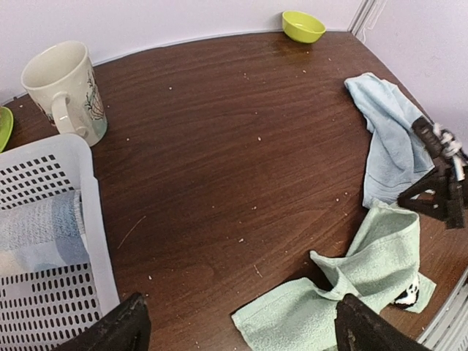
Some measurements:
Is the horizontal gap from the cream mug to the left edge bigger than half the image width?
No
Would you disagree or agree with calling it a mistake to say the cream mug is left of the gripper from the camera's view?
Disagree
